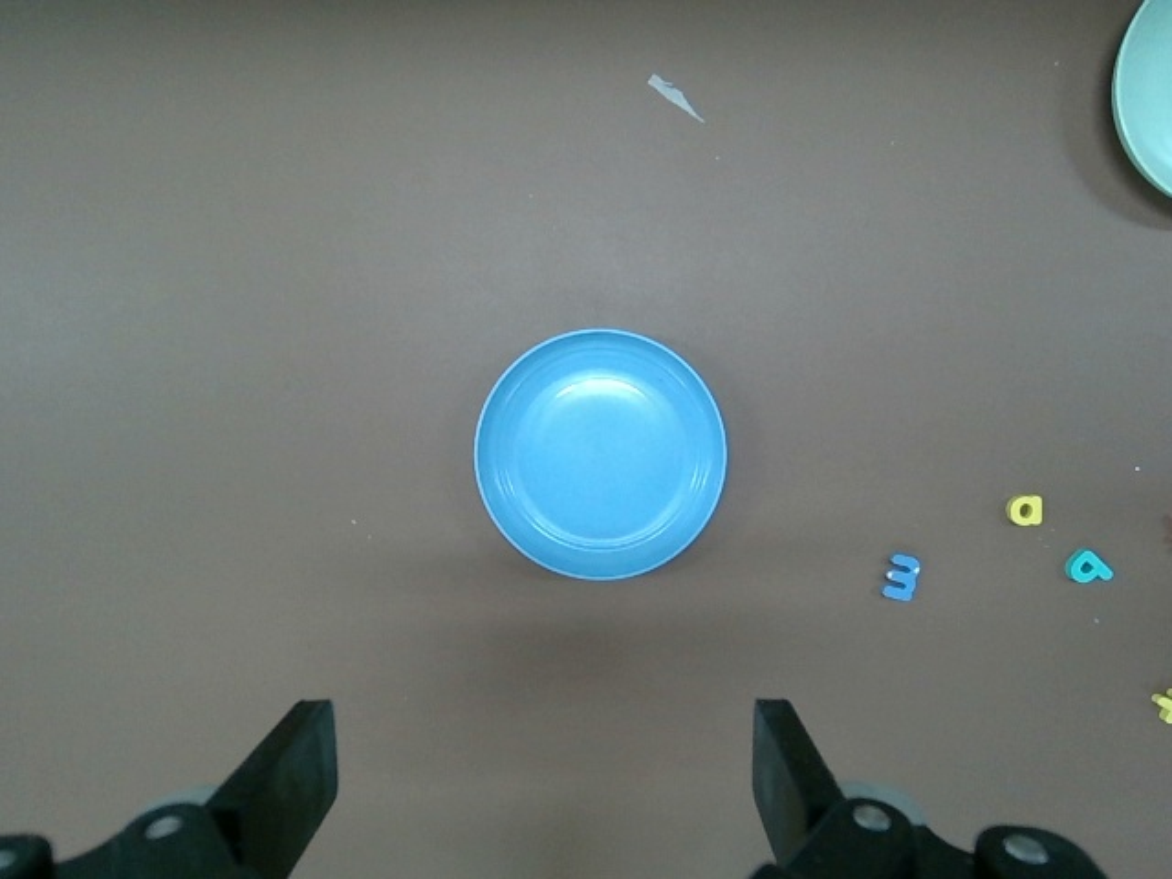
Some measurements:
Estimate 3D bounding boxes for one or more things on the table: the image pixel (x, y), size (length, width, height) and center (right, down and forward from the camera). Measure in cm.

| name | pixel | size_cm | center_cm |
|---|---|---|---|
| blue plate | [601, 455] | [19.1, 19.0, 2.2] | [1.1, 1.1, 56.9] |

